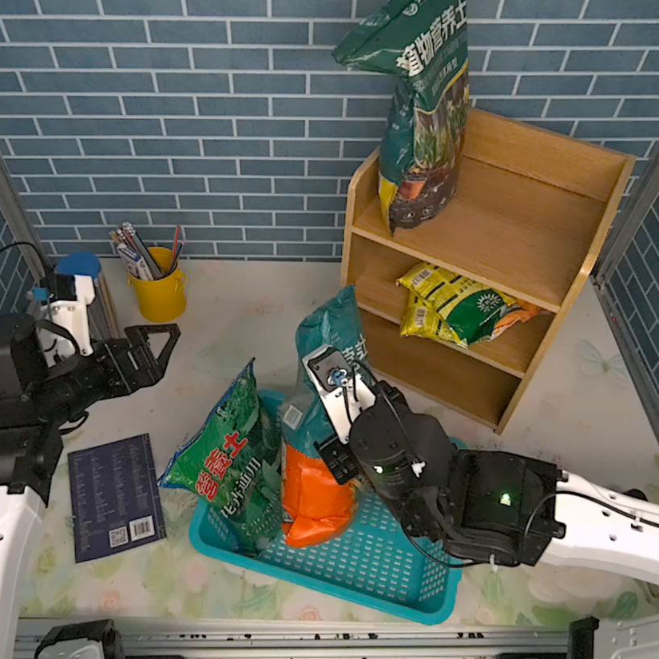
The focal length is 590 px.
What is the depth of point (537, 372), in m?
0.963
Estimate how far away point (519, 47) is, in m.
0.909
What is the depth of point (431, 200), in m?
0.788
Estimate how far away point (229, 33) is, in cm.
89.3
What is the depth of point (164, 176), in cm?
109.3
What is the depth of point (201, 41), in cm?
90.2
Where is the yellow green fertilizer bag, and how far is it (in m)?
(434, 302), 0.891 m
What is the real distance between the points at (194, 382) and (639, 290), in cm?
87.7
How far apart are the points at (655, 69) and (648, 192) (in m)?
0.237
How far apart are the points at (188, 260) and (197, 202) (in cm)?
15.7
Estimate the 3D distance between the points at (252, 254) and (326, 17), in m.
0.507
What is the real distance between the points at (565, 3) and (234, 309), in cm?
74.9
